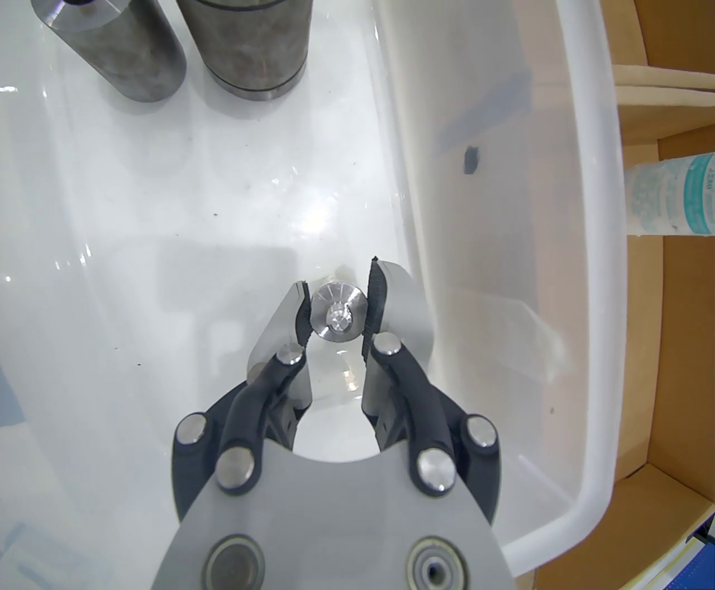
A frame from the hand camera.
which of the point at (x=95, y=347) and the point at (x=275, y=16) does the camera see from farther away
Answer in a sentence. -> The point at (x=95, y=347) is farther.
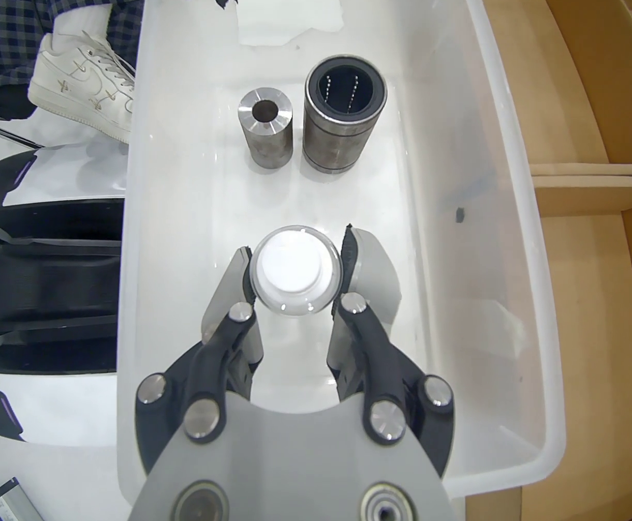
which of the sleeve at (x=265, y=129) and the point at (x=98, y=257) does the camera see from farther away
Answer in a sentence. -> The point at (x=98, y=257) is farther.
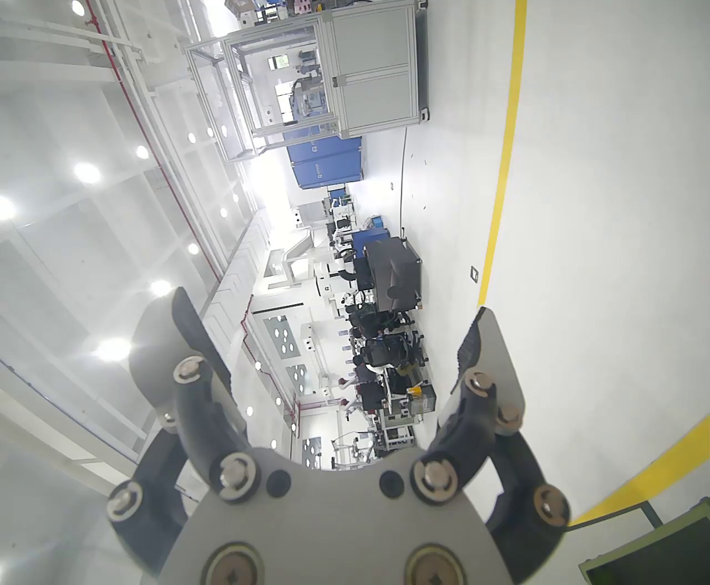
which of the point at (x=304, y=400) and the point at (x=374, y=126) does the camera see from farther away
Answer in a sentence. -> The point at (x=304, y=400) is farther.
